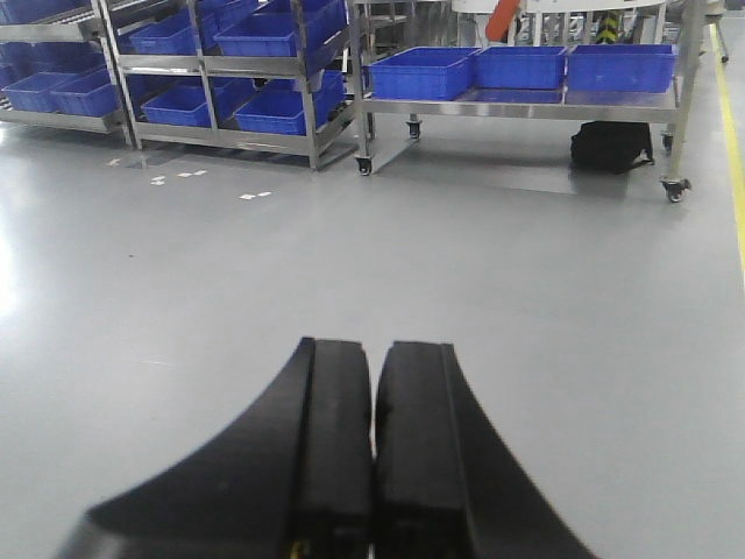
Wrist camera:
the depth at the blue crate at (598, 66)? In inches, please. approximately 103.6 in
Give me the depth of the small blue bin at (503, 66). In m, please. approximately 2.793 m
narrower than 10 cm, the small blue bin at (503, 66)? nope
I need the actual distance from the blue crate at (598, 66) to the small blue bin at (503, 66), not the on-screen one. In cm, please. approximately 42.8 cm
